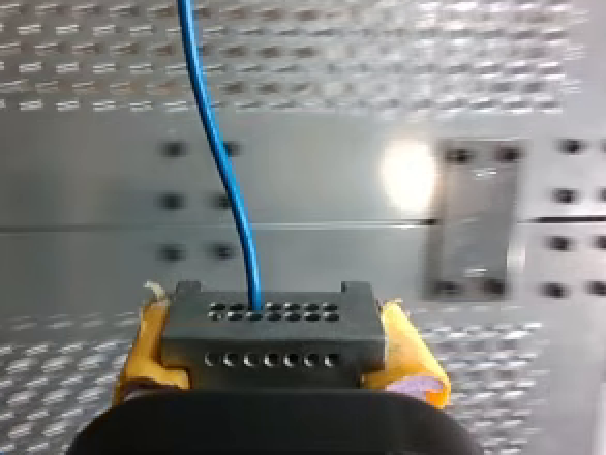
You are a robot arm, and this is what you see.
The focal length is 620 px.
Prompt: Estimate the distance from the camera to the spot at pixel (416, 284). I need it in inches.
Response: Approx. 15.4 inches.

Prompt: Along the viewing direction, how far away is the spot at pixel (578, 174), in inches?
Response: Approx. 15.7 inches.

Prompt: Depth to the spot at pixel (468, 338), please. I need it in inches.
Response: Approx. 15.9 inches.

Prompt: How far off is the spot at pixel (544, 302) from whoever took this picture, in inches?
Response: Approx. 16.1 inches.

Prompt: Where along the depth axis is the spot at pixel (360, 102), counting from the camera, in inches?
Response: Approx. 14.6 inches.

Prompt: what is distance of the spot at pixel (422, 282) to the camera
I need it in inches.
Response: Approx. 15.4 inches.

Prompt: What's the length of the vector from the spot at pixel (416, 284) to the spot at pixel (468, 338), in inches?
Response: Approx. 2.0 inches.

